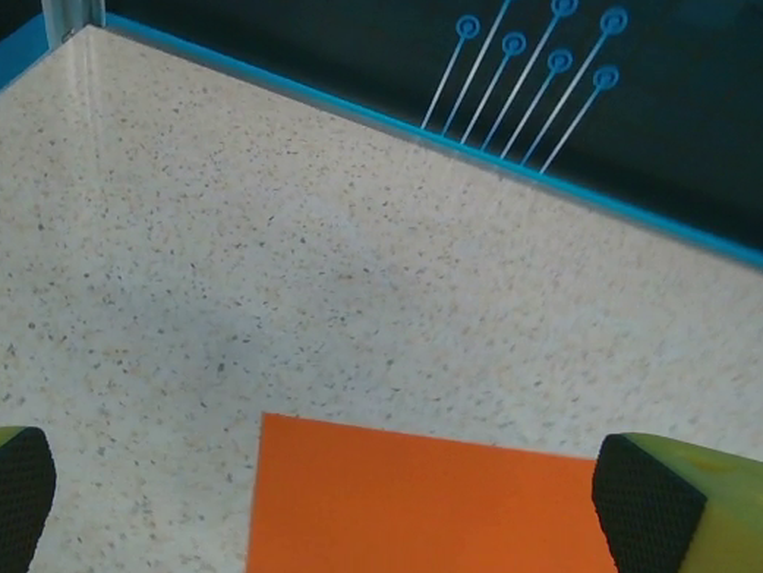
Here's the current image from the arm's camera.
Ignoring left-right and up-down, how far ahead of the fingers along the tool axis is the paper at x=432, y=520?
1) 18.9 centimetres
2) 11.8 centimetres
2
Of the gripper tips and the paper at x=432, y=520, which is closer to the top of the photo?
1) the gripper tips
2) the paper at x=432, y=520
1
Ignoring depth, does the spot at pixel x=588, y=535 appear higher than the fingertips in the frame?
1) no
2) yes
1
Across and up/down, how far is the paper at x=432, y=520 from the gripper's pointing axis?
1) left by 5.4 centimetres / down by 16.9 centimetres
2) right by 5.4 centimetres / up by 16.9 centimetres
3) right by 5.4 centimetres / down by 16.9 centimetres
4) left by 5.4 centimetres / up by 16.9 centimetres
3
